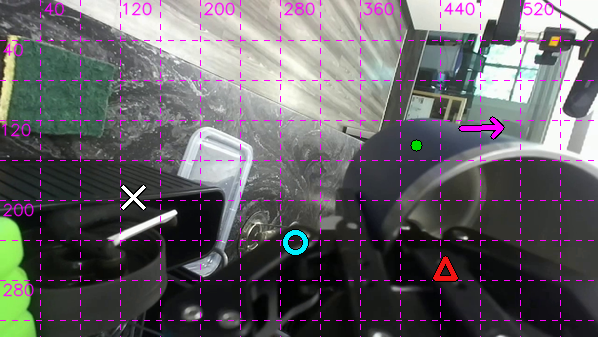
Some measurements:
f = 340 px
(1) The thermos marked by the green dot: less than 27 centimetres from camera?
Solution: Yes
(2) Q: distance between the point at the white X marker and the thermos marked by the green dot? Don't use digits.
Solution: Seventeen centimetres
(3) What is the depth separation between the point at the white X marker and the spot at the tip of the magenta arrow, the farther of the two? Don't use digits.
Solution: Four hundred fifty-three centimetres
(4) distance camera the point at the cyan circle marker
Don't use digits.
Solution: Twelve centimetres
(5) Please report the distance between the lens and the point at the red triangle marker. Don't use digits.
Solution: Ten centimetres
